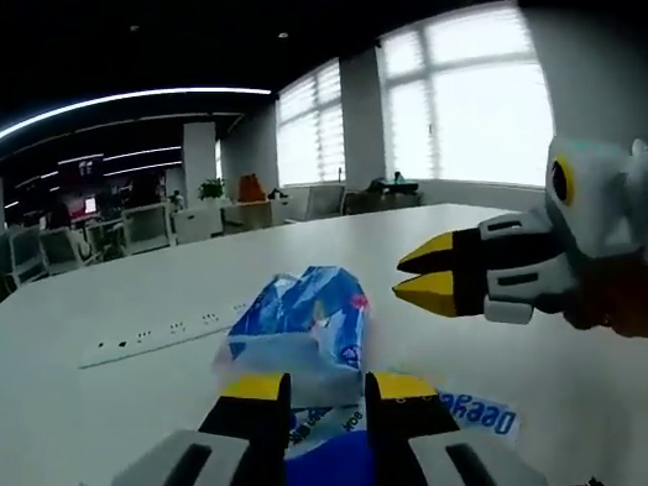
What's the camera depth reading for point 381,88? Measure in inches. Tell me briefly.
Roughly 97.3 in.
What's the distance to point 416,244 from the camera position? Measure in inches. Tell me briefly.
Close to 23.5 in.
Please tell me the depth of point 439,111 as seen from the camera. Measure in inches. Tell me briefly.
Roughly 81.4 in.
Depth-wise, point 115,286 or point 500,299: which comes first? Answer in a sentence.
I'd say point 500,299.
